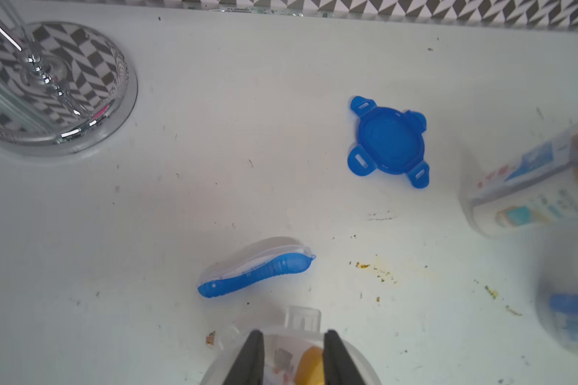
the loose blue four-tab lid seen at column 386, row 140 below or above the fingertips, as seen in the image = above
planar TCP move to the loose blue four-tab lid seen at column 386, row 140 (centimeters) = 13 to the right, then 1 up
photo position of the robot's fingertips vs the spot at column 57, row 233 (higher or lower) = lower
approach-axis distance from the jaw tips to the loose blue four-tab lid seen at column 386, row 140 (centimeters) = 24
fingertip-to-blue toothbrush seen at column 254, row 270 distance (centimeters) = 14
